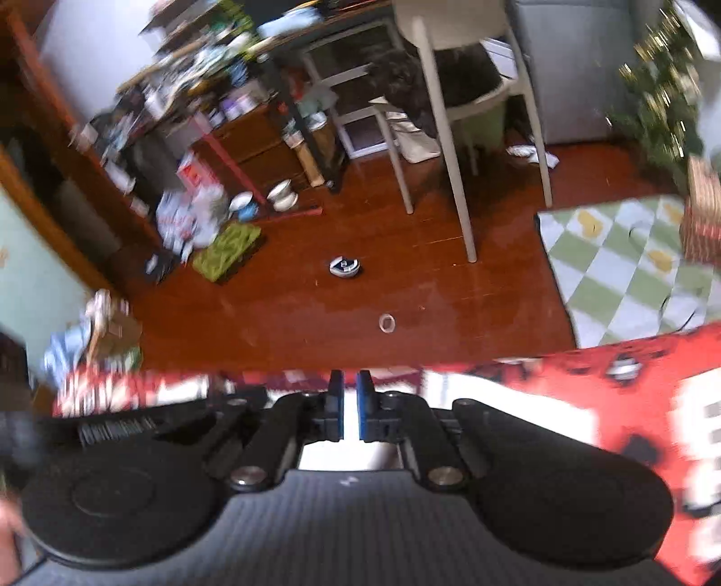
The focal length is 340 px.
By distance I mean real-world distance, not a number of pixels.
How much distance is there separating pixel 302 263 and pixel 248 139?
0.695 m

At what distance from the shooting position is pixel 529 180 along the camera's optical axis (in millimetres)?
1011

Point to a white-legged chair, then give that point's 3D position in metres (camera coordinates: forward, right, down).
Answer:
(446, 143), at (0.655, 0.214, -0.334)

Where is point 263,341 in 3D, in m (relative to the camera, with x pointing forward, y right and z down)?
(1.039, -0.270, 0.142)

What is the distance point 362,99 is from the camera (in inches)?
53.99

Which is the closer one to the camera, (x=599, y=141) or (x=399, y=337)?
(x=399, y=337)

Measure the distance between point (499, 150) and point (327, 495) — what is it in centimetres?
141.5

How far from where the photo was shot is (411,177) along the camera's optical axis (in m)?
1.293

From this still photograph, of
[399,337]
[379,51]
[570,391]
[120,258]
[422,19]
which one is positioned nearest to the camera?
[570,391]

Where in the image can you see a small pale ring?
(386, 322)

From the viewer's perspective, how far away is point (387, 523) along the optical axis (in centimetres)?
4.5

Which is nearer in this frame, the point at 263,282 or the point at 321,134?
the point at 263,282

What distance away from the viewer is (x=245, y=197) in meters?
1.591

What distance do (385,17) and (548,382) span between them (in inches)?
58.55

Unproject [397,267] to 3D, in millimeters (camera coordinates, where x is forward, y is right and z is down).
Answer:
(1009, 150, -86)

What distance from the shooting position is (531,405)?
0.161m

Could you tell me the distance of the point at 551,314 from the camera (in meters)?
0.697

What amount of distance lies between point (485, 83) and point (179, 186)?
1987mm

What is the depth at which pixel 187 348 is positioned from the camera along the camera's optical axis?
118.4 centimetres
